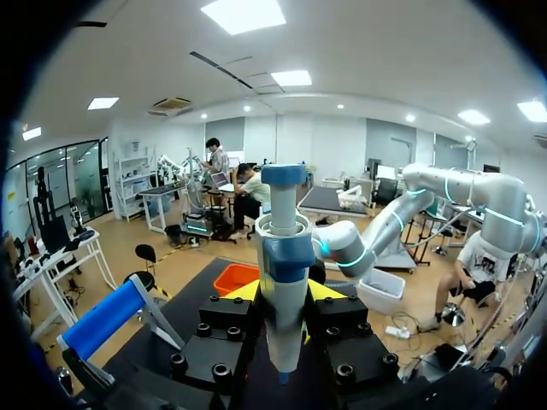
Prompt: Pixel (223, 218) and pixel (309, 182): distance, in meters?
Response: ~2.437 meters

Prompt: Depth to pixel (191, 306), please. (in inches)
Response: 21.6 inches.

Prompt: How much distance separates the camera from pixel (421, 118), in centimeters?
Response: I'd say 289.8 centimeters.

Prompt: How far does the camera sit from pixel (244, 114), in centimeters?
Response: Close to 485.4 centimeters.

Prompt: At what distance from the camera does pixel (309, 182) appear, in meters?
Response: The camera is 4.439 meters from pixel (309, 182).

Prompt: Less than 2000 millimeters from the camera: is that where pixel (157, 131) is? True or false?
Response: false

